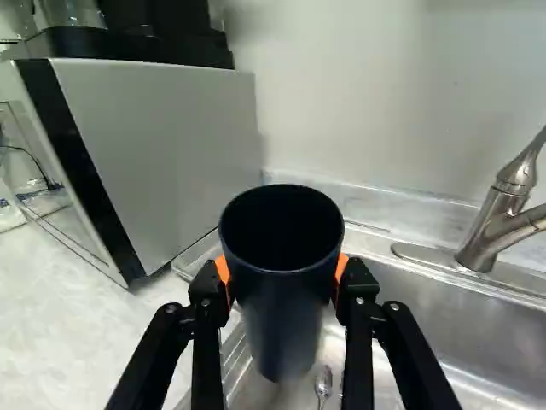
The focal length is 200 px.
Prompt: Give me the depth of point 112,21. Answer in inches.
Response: Around 11.7 in.

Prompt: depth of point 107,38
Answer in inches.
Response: Around 9.3 in.

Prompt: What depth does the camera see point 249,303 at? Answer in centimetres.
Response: Around 11.9 cm.

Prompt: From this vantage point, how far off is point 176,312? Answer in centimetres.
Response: Around 11.9 cm.

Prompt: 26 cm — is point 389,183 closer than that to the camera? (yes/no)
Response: No.

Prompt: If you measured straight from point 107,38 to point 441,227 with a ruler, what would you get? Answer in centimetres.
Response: Around 64.0 cm.

